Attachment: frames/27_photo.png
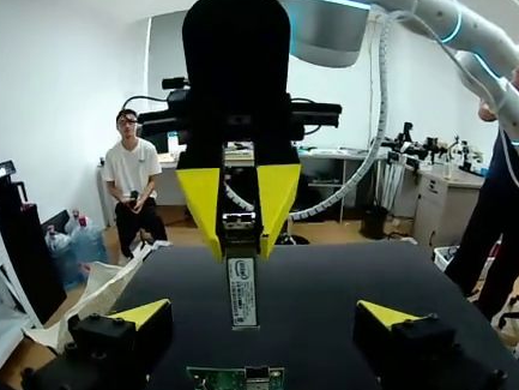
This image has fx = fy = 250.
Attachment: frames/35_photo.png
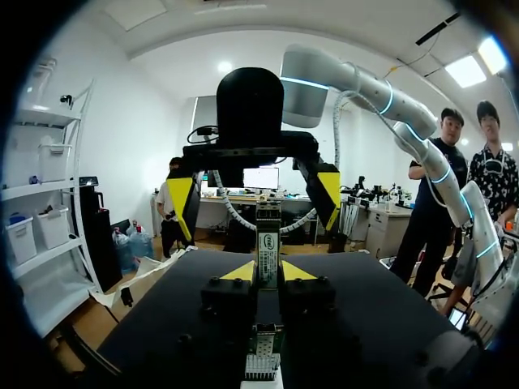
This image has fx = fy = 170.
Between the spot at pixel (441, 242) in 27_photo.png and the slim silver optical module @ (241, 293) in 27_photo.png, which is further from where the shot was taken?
The spot at pixel (441, 242) in 27_photo.png.
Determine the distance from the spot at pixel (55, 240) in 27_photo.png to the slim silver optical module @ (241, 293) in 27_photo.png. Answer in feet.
Around 6.5 ft.
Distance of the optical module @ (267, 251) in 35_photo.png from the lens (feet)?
Around 0.3 ft.
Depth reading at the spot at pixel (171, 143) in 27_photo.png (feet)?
Around 9.4 ft.
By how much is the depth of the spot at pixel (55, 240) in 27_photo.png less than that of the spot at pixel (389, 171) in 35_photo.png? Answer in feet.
4.0 ft.
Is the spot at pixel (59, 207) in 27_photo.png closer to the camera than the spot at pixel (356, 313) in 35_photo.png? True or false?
False.
